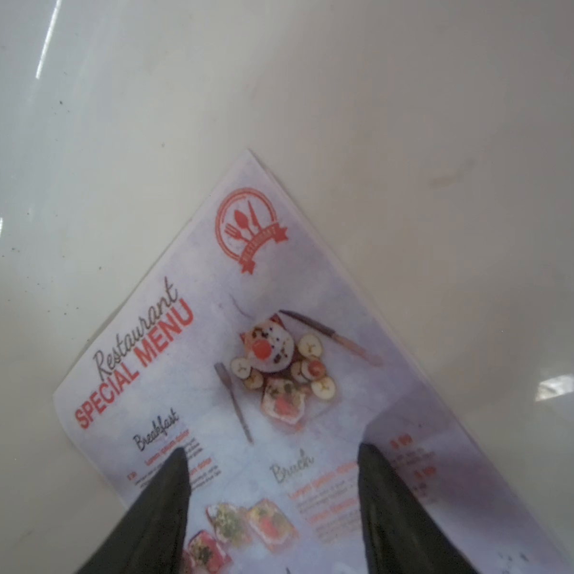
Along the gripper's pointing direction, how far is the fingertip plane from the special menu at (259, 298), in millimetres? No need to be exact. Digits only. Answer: 27
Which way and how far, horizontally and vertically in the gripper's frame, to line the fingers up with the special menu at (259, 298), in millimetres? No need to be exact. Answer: left: 7, up: 38
